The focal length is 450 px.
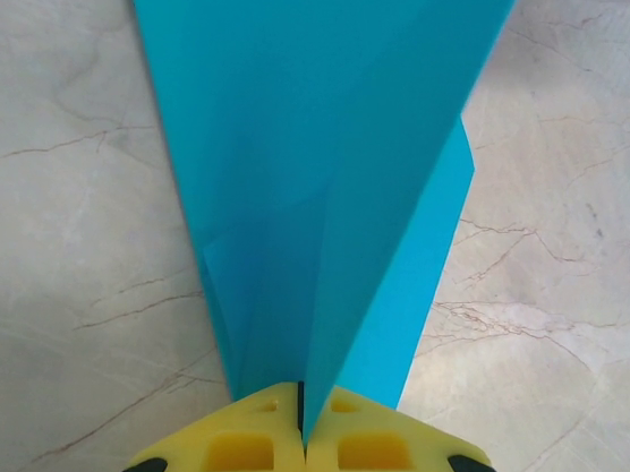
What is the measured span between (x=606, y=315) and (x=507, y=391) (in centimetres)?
7.5

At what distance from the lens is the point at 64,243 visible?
3.04 inches

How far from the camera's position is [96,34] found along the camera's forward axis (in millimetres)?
86

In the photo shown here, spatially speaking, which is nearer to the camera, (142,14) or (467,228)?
(142,14)

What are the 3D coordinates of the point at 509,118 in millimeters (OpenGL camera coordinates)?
(71, 43, -165)

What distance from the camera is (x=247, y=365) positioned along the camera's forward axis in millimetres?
91

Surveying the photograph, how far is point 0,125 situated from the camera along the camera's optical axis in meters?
0.075

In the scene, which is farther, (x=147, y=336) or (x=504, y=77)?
(x=504, y=77)

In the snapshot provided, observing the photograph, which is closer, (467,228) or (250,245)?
(250,245)

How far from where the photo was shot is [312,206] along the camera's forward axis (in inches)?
4.09

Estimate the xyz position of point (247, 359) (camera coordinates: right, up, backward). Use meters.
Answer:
(-0.014, -0.026, -0.091)

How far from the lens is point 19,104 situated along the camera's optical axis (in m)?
0.077

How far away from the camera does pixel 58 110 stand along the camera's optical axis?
0.263 feet

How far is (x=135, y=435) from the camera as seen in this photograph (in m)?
0.079

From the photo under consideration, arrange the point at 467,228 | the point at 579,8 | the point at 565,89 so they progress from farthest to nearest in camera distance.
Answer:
the point at 579,8, the point at 565,89, the point at 467,228

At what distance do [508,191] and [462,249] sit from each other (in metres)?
0.035

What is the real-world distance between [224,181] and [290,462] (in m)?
0.057

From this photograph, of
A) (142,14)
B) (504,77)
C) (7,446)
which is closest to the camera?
(7,446)

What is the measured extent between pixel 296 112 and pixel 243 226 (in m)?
0.032

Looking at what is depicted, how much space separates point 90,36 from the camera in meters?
0.086

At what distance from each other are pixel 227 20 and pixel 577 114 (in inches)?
6.49

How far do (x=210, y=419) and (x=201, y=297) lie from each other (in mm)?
25

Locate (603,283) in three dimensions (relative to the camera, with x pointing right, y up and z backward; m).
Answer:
(0.119, -0.020, -0.185)
